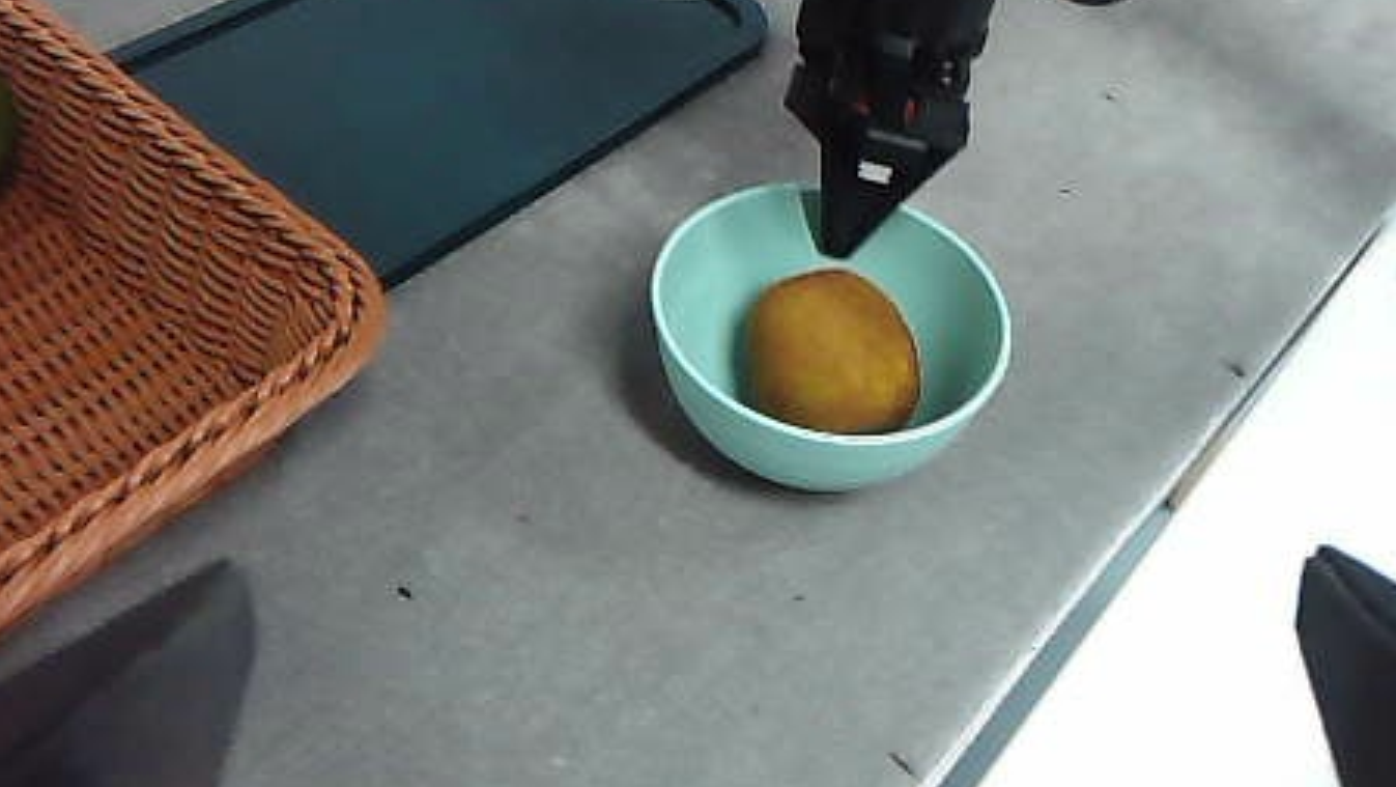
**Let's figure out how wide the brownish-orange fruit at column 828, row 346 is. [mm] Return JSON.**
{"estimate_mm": 58}

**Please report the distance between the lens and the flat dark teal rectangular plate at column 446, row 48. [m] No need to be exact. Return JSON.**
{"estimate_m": 0.60}

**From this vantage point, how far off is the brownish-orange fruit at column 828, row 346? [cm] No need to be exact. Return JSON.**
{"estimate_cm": 46}

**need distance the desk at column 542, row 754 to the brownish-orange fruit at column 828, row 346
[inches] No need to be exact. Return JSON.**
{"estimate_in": 6}

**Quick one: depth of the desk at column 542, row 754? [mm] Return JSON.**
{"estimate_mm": 403}

